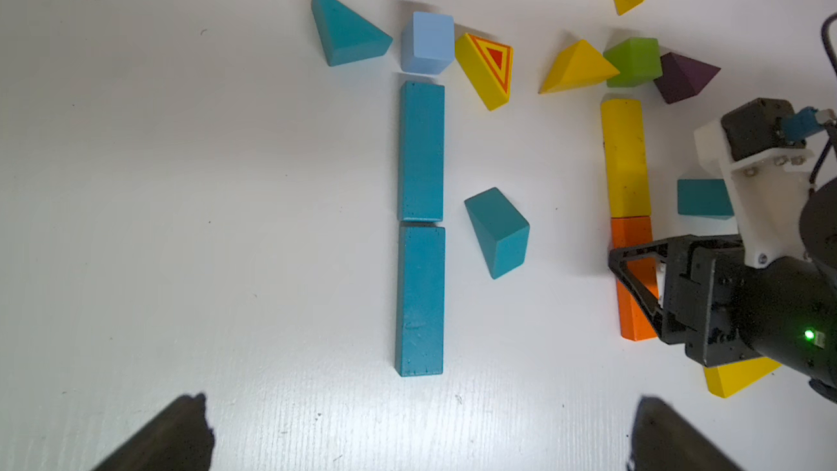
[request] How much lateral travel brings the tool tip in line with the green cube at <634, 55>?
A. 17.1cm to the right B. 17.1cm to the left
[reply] A
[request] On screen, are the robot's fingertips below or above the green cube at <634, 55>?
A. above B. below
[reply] B
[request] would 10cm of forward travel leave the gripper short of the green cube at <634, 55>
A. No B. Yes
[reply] B
